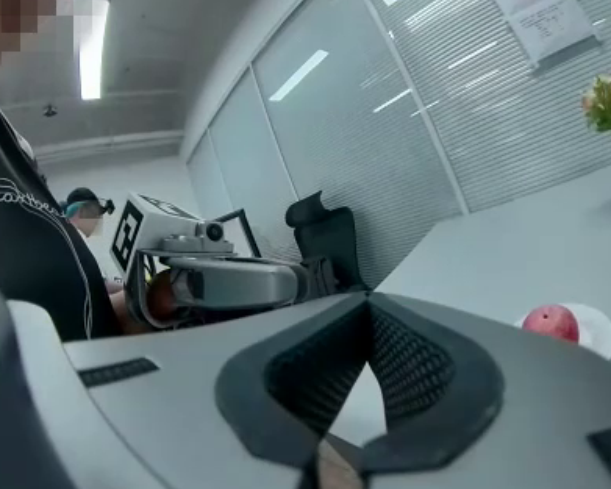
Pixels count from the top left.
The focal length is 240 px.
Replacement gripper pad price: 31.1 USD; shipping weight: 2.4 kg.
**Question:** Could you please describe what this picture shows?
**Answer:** The picture shows a wide-angle view past dark gripper jaws in an office-like room, with a white table bearing a reddish fruit on a white plate, a second gripper-like device with a black-and-white marker, a black chair, people at the left, and glass panels with blinds.

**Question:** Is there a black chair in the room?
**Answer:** Yes, there is a black chair in the room.

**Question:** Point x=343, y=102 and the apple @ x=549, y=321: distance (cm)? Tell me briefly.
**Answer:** About 136cm apart.

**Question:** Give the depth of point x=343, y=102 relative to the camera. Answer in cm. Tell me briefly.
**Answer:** It's about 119cm away.

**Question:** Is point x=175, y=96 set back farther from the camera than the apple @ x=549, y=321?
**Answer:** yep

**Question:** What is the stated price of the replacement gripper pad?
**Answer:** The stated price of the replacement gripper pad is 31.1 USD.

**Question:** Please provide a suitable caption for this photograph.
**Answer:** A gripper's view of a white table and a handheld device in an office.

